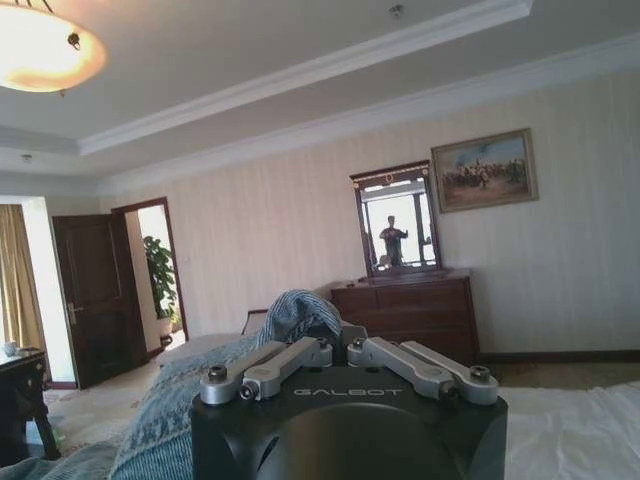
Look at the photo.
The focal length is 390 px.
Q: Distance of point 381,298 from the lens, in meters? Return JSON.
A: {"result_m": 3.332}
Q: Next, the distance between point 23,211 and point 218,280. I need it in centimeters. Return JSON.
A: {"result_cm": 228.5}
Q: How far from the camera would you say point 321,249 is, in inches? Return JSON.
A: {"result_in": 159.2}
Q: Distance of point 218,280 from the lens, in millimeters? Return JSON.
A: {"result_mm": 4557}
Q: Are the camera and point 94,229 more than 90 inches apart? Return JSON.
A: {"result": true}
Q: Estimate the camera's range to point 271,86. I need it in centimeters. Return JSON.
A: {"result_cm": 296.6}
